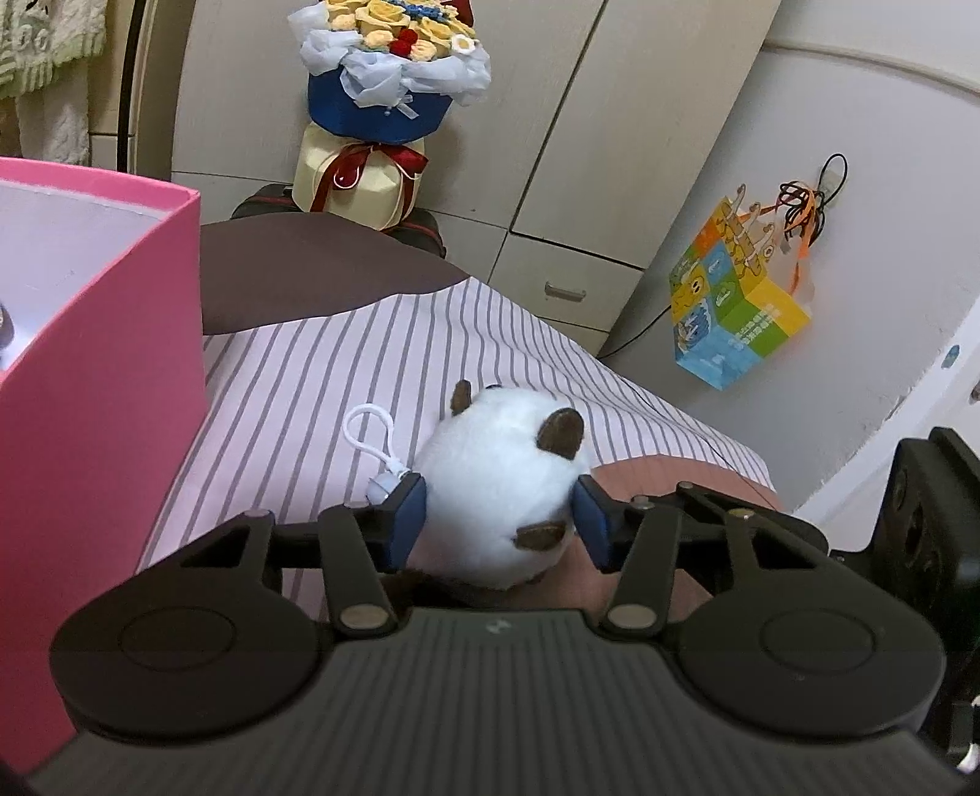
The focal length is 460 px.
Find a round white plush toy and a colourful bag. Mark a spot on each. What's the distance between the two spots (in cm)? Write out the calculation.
Round white plush toy: at (501, 465), depth ~ 14.9 cm
Colourful bag: at (740, 283), depth ~ 56.5 cm
Gap in the image plane ~ 37.7 cm
Depth gap = 56.5 - 14.9 = 41.6 cm
Total distance = sqrt(gap in the image plane**2 + depth gap**2) = sqrt(37.7**2 + 41.6**2) = 56.1 cm
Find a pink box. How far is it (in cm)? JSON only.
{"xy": [103, 401], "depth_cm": 9.3}
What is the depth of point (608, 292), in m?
1.03
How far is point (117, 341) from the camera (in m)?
0.10
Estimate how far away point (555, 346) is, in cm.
40.8
